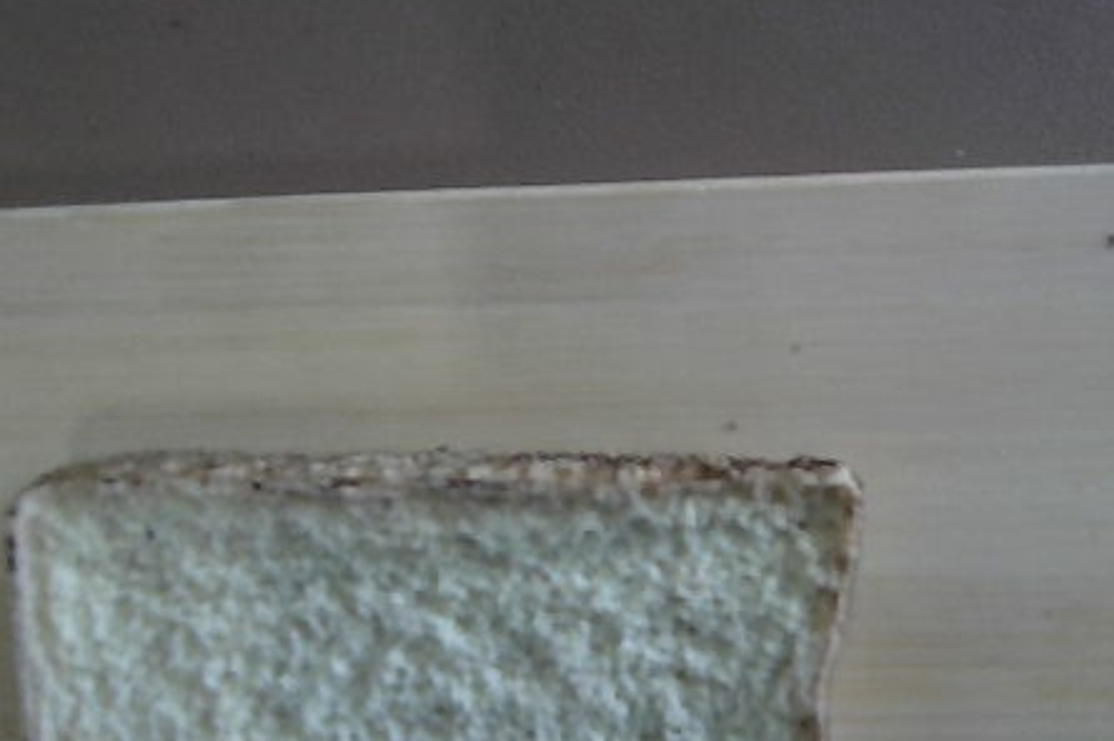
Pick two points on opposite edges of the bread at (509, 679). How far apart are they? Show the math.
True size ≈ 10.7 cm
Edge pixels: (21, 679), (822, 679)
Size in the image = 822 - 21 = 801 px
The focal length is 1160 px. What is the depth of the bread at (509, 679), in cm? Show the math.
Distance from the camera = focal length * true size / size in the image = 1160 * 10.7 / 801 = 15.5 cm
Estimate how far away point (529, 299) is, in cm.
16.2
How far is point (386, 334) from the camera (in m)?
0.164
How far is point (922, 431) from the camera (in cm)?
15.7
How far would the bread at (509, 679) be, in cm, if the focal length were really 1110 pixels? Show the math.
Distance from the camera = focal length * true size / size in the image = 1110 * 10.7 / 801 = 14.8 cm
